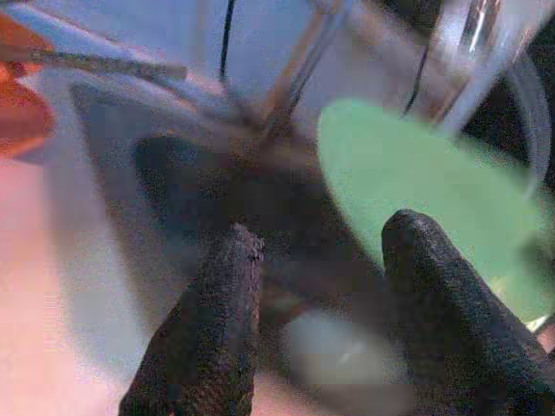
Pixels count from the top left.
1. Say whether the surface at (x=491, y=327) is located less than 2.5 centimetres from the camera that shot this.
Nope
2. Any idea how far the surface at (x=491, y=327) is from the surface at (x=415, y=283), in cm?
Approx. 1.9 centimetres
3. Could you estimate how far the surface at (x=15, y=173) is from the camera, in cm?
Approx. 24.7 centimetres
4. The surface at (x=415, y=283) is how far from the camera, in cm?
Approx. 7.7 centimetres
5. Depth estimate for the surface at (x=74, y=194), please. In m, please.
Approx. 0.261 metres
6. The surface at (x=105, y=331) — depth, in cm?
Approx. 18.6 centimetres
